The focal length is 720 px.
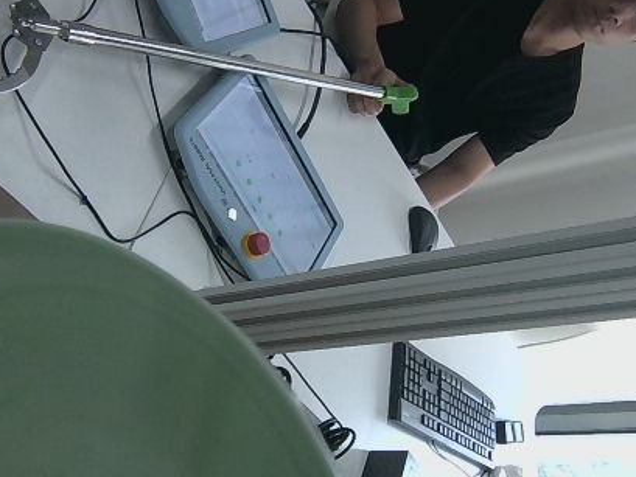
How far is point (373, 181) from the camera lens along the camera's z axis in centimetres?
127.5

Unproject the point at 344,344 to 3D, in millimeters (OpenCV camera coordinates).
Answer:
(20, 79, 538)

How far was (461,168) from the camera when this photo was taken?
1558 millimetres

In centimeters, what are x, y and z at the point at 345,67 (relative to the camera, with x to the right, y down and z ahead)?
(5.1, -31.3, 133.1)

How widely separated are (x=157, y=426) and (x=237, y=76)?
2.507 feet

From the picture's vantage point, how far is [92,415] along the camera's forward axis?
0.222m

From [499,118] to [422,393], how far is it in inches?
24.50

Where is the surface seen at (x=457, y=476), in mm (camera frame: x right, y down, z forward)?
(268, 456, 1370)

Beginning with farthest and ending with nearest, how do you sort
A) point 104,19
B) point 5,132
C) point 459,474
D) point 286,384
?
point 459,474 > point 104,19 > point 5,132 > point 286,384

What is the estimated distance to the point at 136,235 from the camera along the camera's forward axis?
78.7cm

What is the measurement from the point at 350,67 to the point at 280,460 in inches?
46.60

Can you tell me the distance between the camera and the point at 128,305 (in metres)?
0.219

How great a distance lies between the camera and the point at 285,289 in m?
0.537

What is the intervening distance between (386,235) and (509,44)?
49.6 cm

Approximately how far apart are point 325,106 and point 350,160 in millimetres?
102

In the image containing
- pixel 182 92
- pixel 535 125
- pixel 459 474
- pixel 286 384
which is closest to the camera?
pixel 286 384

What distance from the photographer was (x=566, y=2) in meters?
1.370

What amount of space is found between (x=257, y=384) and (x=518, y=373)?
1663mm

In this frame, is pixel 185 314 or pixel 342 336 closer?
pixel 185 314

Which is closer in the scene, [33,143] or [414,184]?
[33,143]

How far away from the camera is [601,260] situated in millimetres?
404

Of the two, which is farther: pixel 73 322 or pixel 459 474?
pixel 459 474

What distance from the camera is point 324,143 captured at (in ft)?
3.769
